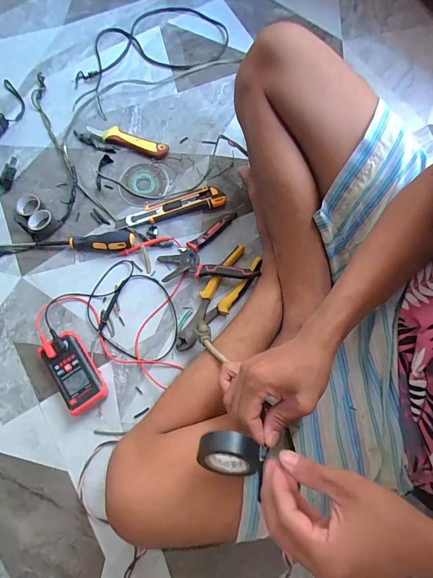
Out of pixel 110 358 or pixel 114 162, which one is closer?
pixel 110 358

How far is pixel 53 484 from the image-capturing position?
49.6 cm

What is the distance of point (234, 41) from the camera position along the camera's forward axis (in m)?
0.72

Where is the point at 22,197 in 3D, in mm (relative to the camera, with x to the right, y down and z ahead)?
(-355, -167, 620)

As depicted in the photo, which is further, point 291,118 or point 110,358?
point 110,358

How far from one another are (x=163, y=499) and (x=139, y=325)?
27.4 cm

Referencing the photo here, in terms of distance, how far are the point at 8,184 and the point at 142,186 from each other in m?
0.25

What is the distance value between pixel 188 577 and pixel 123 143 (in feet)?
2.31

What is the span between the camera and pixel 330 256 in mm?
483

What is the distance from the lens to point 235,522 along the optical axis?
0.36 meters

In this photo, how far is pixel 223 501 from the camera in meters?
0.35

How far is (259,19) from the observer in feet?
2.49

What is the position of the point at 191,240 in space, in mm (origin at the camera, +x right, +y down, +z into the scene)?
(-43, -84, 590)

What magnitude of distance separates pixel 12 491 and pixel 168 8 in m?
0.95

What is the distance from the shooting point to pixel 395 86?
27.42 inches

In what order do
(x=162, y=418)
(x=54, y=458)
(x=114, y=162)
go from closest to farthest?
(x=162, y=418) < (x=54, y=458) < (x=114, y=162)

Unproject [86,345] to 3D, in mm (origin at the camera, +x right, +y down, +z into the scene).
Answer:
(-212, 92, 553)

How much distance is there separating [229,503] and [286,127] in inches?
17.98

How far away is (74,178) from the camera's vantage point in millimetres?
614

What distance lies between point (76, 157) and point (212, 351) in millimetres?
464

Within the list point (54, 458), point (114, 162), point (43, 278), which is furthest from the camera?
point (114, 162)

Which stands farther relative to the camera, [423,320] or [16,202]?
[16,202]

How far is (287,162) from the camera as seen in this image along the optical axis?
454 millimetres
